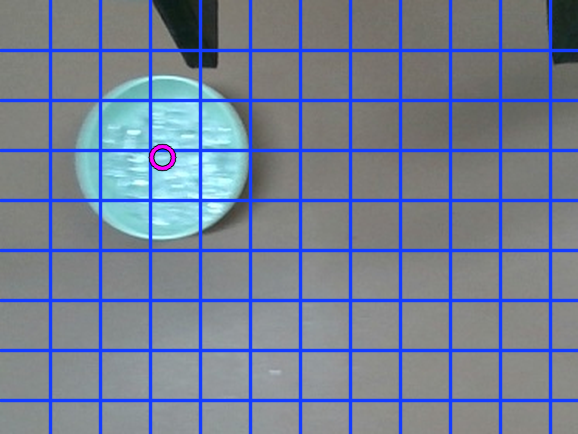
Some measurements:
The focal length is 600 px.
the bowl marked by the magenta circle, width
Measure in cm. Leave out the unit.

14.2

